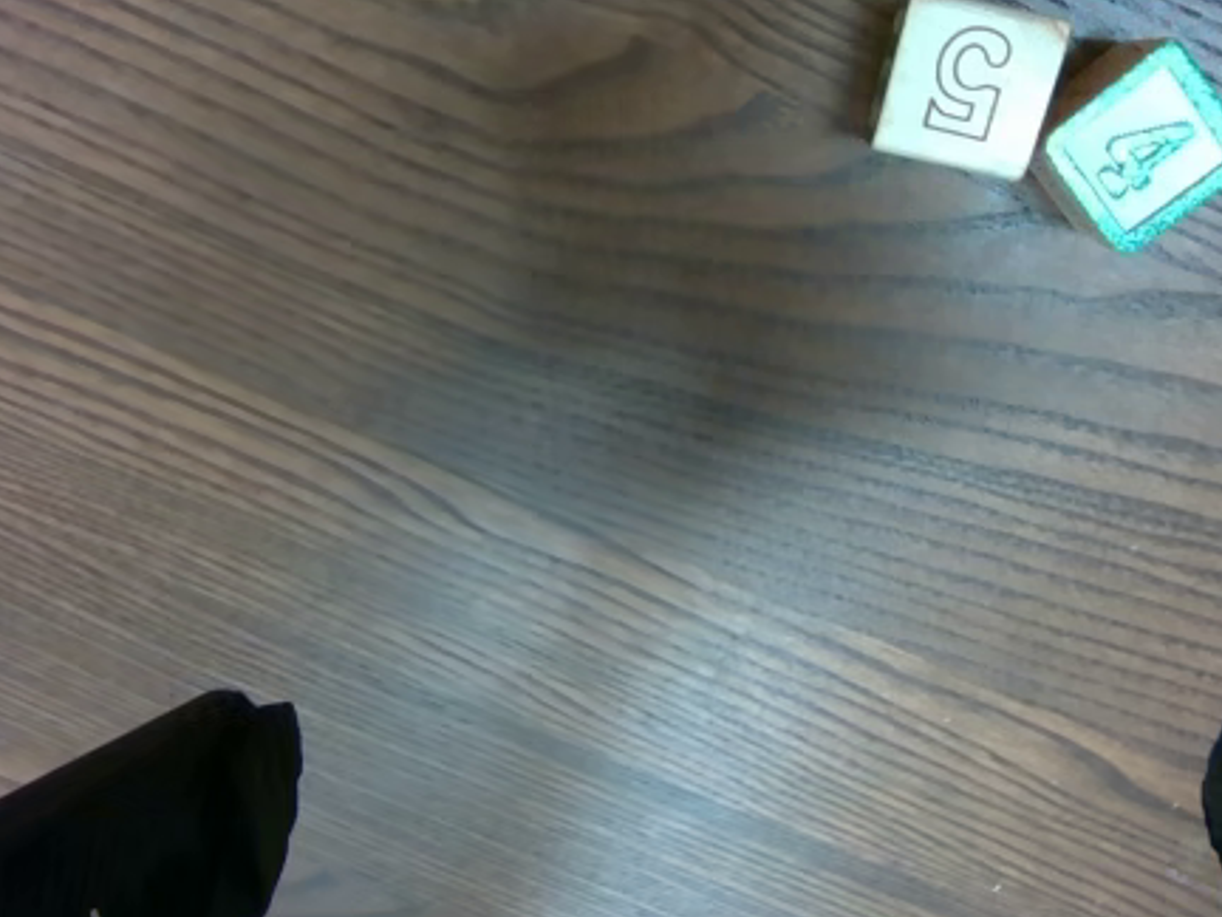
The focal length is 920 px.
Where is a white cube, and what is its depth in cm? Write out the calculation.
Location: (980, 52)
Endpoints: (890, 68), (1047, 102)
Span in pixels = sqrt((1047 - 890)**2 + (102 - 68)**2) = 161 px
Physical span ~ 3.1 cm
Depth = focal length * physical span / span in pixels = 920 * 3.1 / 161 = 17.7 cm
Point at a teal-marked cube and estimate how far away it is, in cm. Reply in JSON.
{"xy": [1144, 151], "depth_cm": 17.4}
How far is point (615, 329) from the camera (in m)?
0.230
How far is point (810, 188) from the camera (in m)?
0.213
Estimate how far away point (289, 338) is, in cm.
24.0
